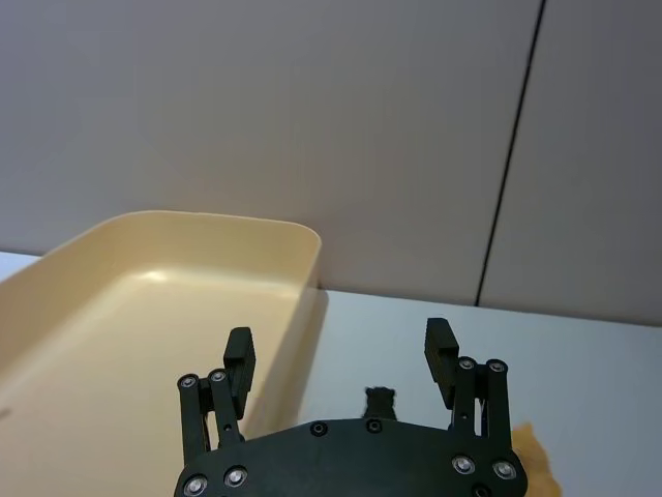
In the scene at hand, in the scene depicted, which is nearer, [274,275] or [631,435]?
[631,435]

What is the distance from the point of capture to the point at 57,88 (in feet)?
1.37

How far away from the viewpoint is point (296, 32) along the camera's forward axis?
0.36 meters

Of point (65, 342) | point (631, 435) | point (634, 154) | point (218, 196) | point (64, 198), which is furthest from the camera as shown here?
point (64, 198)

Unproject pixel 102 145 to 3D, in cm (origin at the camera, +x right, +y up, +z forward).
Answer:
(-24.9, 11.4, 44.3)

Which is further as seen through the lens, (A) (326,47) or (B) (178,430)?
(A) (326,47)

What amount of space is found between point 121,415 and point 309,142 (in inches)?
11.56

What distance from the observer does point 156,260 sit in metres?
0.49

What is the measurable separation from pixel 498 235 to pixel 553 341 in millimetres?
120

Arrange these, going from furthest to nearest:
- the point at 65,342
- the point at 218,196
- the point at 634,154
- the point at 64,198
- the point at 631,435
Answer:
the point at 64,198, the point at 218,196, the point at 65,342, the point at 634,154, the point at 631,435

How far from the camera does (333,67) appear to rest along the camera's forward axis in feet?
1.20

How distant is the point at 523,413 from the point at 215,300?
12.58 inches

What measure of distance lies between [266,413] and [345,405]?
8.0cm

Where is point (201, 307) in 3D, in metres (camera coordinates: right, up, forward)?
(-0.140, -0.063, 0.442)

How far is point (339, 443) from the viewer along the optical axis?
11.0cm

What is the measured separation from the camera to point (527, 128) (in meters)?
0.37

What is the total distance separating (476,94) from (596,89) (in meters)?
0.09

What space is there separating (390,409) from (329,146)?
0.815 feet

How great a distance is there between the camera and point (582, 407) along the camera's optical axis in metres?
0.34

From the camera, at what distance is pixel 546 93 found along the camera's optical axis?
1.137ft

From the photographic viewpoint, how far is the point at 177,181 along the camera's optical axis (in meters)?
0.45

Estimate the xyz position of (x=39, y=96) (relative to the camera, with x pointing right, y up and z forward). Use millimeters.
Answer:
(-305, 161, 425)

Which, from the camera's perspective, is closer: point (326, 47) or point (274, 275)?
point (326, 47)
